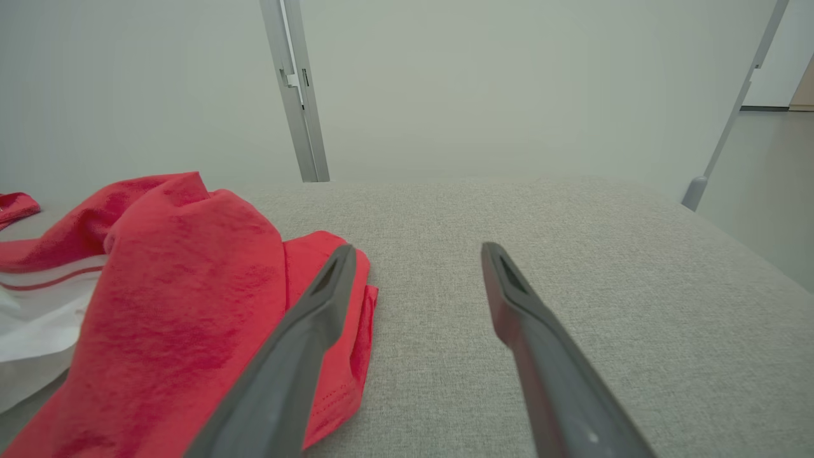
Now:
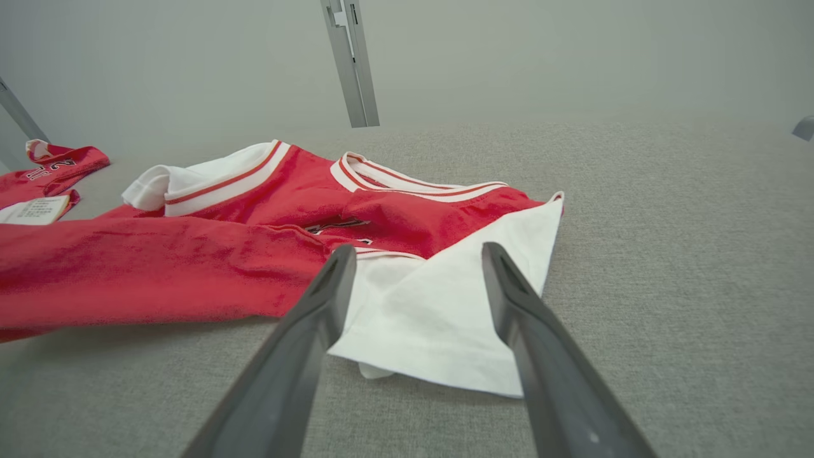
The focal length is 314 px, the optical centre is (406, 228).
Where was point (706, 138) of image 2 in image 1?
[594, 205]
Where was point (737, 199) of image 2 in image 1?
[609, 260]
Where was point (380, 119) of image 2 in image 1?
[329, 170]
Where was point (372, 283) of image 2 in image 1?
hidden
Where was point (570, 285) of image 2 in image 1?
[465, 341]
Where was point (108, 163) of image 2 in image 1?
[38, 210]
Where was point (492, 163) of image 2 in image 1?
[415, 225]
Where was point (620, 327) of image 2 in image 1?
[501, 378]
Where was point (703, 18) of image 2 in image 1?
[604, 97]
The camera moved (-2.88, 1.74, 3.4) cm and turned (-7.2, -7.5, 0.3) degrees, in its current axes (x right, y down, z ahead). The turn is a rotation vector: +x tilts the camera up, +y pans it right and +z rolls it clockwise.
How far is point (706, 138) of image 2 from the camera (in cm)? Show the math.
In image 1: (594, 205)
Lens distortion: too large to triangulate
Depth by eye ≈ 31.9 cm
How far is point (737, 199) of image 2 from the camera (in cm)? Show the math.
In image 1: (609, 260)
Lens distortion: too large to triangulate
Depth by eye ≈ 23.6 cm
